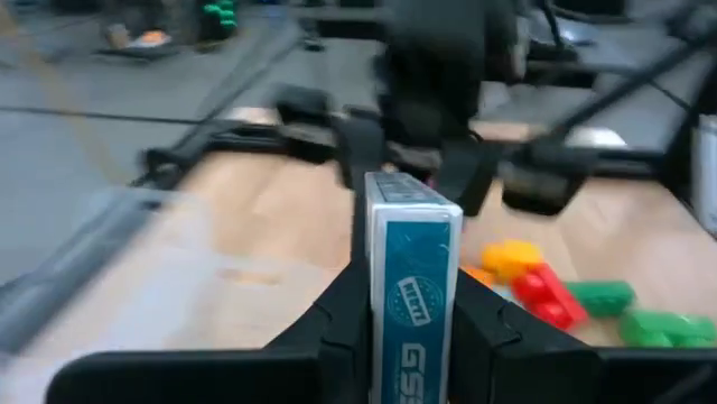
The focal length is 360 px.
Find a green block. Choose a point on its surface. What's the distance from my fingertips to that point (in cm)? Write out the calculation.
Where the fingertips would meet: pixel (395, 269), depth ≈ 11.0 cm
Green block: pixel (606, 297), depth ≈ 33.9 cm
Forward = object depth − fingertip depth = 33.9 − 11.0 = 22.9 cm
Right of the fingertips ≈ 22.1 cm
Down from the fingertips ≈ 6.8 cm
Total distance = √(forward² + right² + down²) = √(22.9² + 22.1² + 6.8²) = 32.5 cm
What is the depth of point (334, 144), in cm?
22.2
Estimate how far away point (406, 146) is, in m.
0.215
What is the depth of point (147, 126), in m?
2.615
